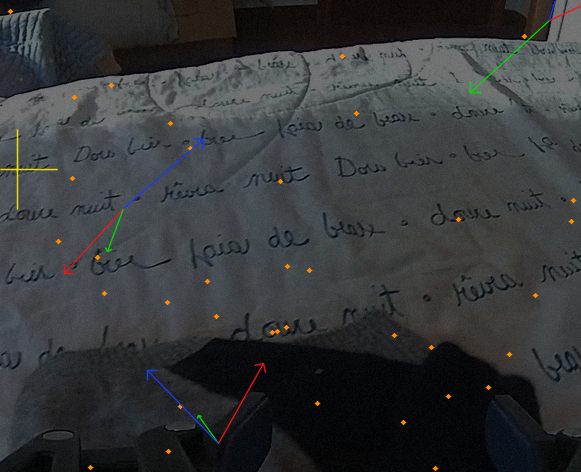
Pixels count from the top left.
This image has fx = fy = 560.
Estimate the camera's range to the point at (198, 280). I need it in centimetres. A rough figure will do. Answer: Somewhere near 31 centimetres.
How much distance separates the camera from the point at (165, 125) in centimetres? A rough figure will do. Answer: Looks like 45 centimetres.
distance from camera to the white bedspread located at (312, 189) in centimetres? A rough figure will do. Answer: It's roughly 38 centimetres from the lens.
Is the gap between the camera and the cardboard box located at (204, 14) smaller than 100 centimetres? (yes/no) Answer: no
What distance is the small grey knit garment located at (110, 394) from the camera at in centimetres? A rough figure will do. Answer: 21 centimetres from the camera.
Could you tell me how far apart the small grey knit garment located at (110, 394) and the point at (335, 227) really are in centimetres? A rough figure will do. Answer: My estimate is 18 centimetres.
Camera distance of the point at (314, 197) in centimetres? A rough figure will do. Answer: Its depth is about 37 centimetres.
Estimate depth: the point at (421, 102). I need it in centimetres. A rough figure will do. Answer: It's about 48 centimetres away.
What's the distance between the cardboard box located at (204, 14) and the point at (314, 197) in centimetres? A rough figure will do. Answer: I'd say 169 centimetres.
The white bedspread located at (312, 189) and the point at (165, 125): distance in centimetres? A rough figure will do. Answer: They're about 15 centimetres apart.
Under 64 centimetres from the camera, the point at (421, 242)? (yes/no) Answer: yes
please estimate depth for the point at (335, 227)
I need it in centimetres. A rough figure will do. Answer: I'd say 35 centimetres.
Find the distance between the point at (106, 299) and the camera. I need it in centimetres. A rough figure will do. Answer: Depth: 30 centimetres.
